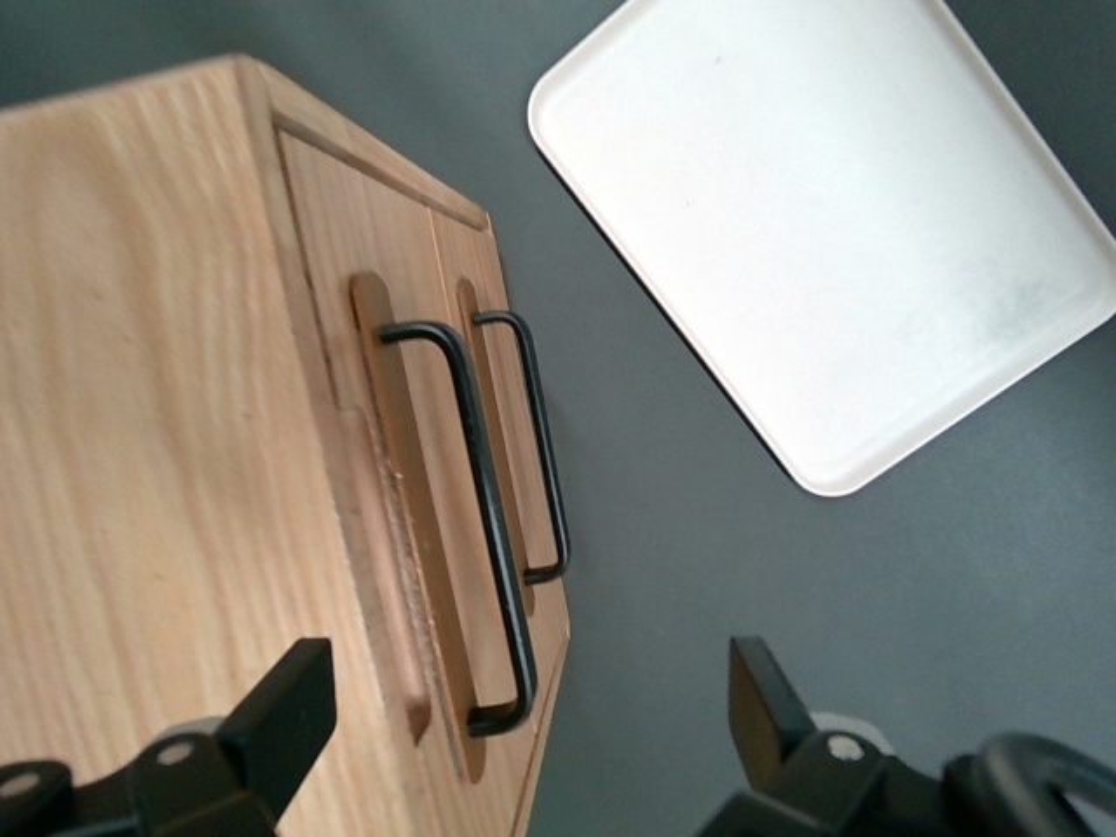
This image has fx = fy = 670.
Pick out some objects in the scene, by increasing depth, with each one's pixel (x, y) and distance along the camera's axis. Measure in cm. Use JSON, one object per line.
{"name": "wooden cabinet", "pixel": [253, 400], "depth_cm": 20.0}
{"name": "white rectangular tray", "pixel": [844, 211], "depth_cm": 47.8}

